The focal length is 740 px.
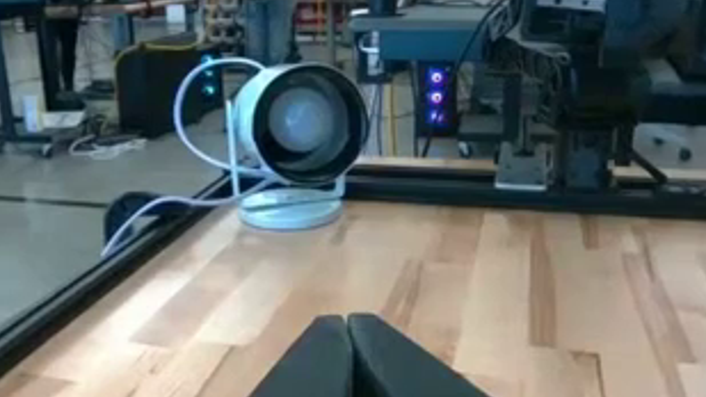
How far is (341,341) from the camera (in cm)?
9.4

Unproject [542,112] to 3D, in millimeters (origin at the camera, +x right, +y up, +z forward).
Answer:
(184, 84, 753)

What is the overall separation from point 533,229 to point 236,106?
0.973 feet

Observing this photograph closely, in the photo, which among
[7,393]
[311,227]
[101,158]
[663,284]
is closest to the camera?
[7,393]

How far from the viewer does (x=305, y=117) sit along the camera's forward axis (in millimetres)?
671

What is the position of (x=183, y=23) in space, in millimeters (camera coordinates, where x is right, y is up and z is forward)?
(-1176, 1204, 5028)

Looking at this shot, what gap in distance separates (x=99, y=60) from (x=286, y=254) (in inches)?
182.58

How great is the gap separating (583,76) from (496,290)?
23.8 cm

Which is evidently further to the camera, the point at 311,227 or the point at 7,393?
the point at 311,227

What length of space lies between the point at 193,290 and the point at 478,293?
8.68 inches

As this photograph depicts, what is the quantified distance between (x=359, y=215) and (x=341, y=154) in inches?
3.47

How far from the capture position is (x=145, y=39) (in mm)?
4513

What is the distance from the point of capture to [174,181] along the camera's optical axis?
368.5 centimetres

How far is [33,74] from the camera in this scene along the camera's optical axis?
4.431 m

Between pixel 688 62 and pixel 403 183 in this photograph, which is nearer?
pixel 403 183

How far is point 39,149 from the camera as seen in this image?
166.06 inches

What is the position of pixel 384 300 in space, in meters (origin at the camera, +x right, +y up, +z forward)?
(0.022, -0.076, 0.558)

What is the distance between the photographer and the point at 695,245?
0.663 m

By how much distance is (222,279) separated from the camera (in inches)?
23.37

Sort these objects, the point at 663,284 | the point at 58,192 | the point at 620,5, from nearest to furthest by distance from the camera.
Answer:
the point at 620,5, the point at 663,284, the point at 58,192

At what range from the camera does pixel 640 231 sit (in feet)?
2.277

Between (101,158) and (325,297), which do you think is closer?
(325,297)

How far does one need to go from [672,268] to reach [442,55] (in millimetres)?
660
